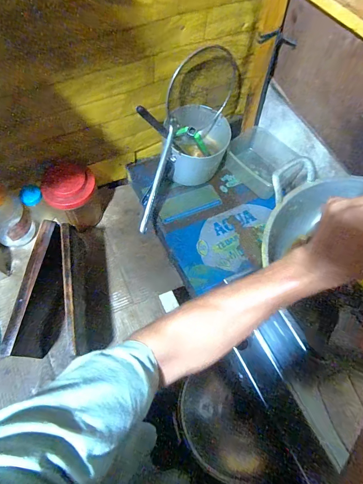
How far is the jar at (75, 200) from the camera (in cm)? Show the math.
Edge pixels: (77, 164), (77, 229)
Physical size ≈ 18.7 cm
Size in the image = 229 - 164 = 65 px
Focal length ≈ 290 px
Depth = focal length · physical size / size in the image = 290 · 18.7 / 65 = 83.4 cm
